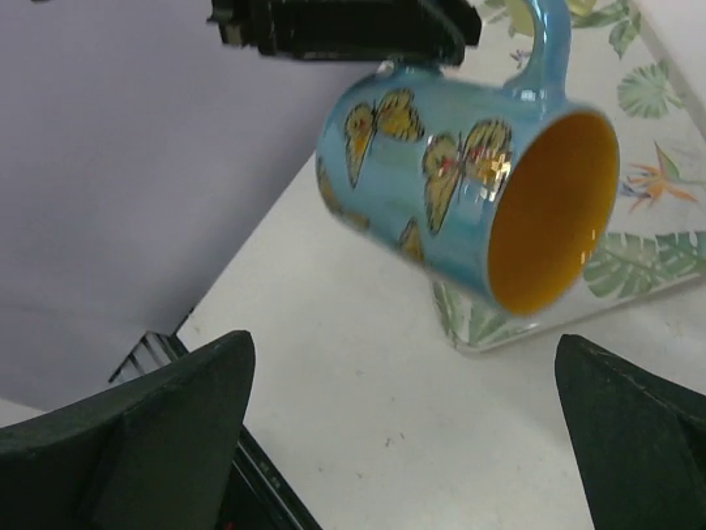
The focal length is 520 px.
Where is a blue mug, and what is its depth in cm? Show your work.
Position in the image: (488, 184)
Endpoints: (414, 261), (565, 7)
Size in pixels = √((565 − 414)² + (261 − 7)²) = 295 px
Real size ≈ 10.6 cm
Distance = focal length × real size / size in pixels = 520 × 10.6 / 295 = 18.7 cm
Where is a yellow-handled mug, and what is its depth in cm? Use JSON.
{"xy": [578, 4], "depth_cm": 58.0}
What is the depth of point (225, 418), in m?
0.126
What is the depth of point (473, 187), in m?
0.175
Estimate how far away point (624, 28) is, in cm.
56.1
